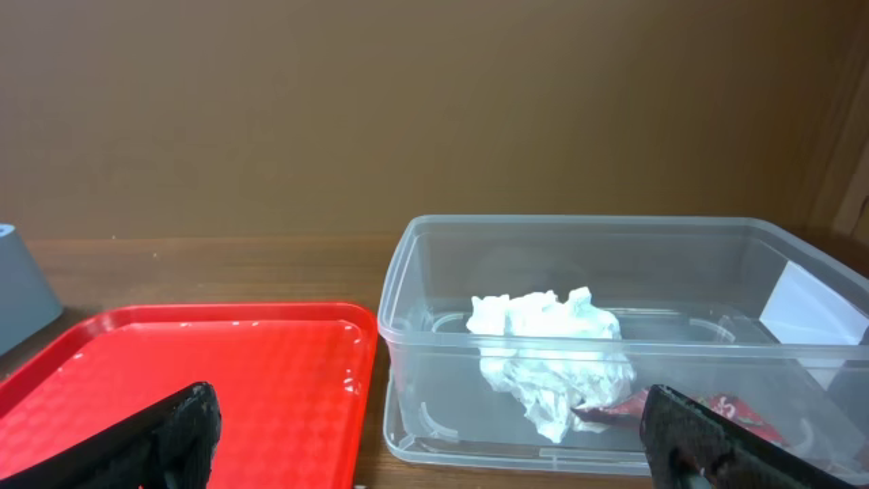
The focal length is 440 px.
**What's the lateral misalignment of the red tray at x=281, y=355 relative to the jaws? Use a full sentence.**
The arm's lateral step to align the jaws with the red tray at x=281, y=355 is 135 millimetres left.

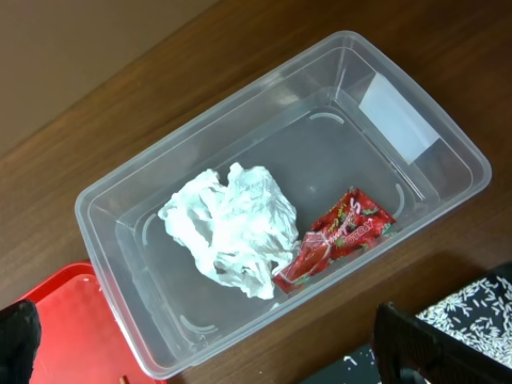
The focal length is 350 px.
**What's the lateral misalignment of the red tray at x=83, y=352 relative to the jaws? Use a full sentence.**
The arm's lateral step to align the jaws with the red tray at x=83, y=352 is 138 millimetres left.

